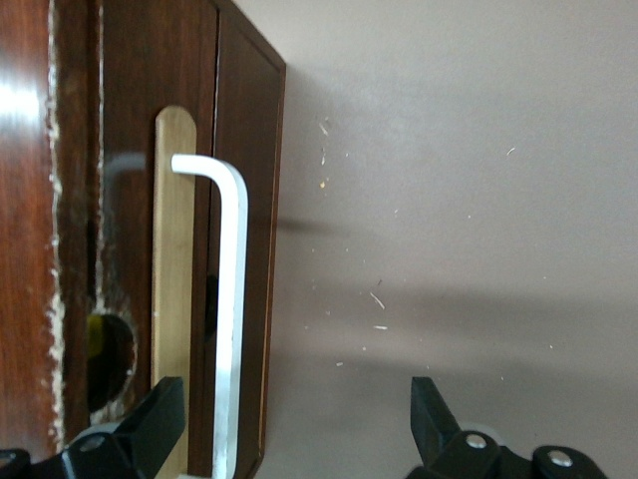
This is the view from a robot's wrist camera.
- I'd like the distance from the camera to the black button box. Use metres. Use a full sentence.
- The camera can't see the black button box from here.
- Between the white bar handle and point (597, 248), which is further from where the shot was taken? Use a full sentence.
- Comparing how far point (597, 248) and the white bar handle are from the camera, the farther is point (597, 248).
